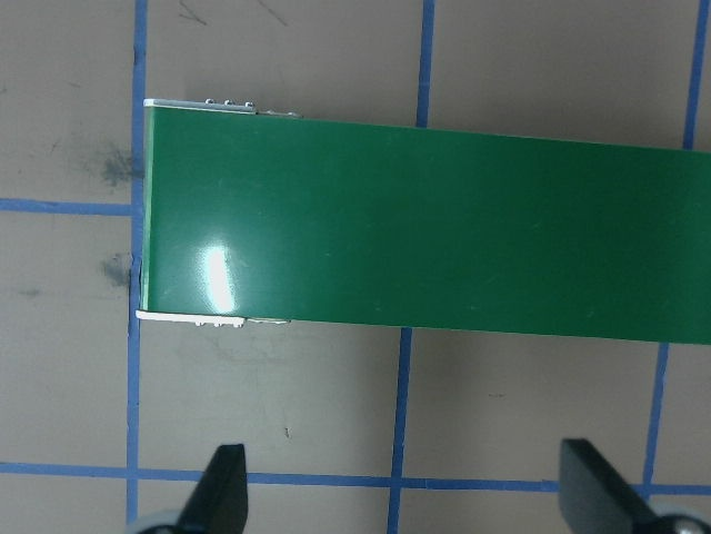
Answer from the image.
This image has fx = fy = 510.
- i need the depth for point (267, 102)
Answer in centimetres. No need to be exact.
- 44cm
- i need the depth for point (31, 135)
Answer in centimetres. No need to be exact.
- 43cm
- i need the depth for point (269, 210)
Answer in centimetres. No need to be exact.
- 38cm
